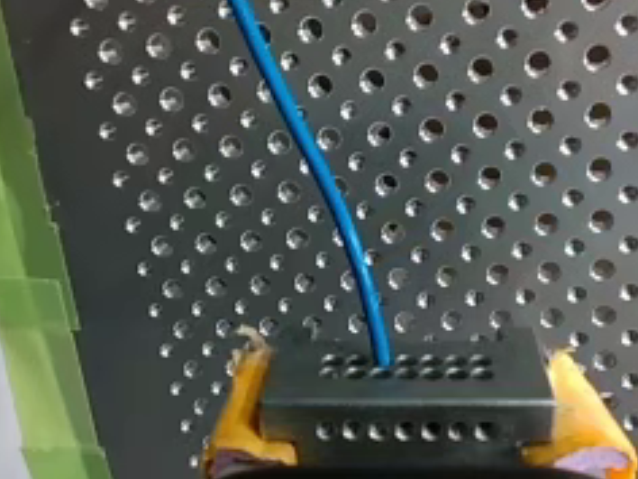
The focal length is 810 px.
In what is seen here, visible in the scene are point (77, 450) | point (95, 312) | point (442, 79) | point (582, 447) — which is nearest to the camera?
point (582, 447)

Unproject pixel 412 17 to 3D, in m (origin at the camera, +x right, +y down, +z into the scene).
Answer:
(0.033, -0.079, 0.292)

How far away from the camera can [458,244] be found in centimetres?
31.7

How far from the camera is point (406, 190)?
315 mm

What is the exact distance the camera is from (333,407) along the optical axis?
11.3cm

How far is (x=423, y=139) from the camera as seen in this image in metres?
0.30

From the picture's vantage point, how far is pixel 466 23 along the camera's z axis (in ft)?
0.94

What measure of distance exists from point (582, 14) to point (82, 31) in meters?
0.19

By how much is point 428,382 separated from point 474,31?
0.648 feet

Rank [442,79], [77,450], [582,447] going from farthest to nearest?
1. [77,450]
2. [442,79]
3. [582,447]

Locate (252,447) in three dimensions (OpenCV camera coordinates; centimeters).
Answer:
(-0.9, 2.9, 11.5)

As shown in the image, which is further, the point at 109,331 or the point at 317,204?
the point at 109,331

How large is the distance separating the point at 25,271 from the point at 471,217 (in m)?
0.20

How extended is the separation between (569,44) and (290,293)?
0.489 feet

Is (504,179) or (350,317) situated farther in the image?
(350,317)

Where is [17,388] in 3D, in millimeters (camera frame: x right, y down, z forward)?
(-143, 71, 402)

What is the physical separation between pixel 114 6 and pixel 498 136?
15.1 centimetres

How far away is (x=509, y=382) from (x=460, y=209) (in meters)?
0.20

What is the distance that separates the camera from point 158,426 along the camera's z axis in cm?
39.0

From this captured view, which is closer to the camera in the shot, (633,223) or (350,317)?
(633,223)

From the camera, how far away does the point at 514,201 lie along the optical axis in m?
0.31

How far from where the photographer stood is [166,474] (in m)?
0.40

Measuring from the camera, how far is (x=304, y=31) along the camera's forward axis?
304 millimetres
